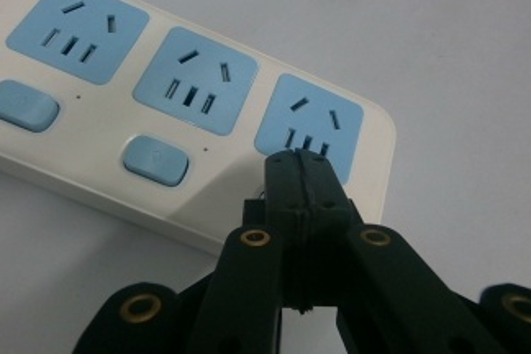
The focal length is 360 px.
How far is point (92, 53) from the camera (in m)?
0.12
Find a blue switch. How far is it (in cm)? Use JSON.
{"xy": [153, 159], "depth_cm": 10.7}
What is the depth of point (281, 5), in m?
0.18
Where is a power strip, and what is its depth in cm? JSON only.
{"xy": [82, 90], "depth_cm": 11.0}
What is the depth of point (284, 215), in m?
0.08
